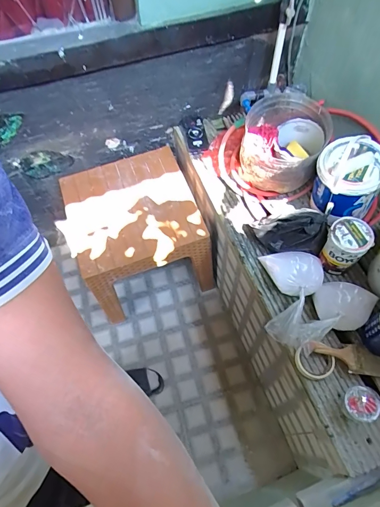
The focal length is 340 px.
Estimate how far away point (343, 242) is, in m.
0.897
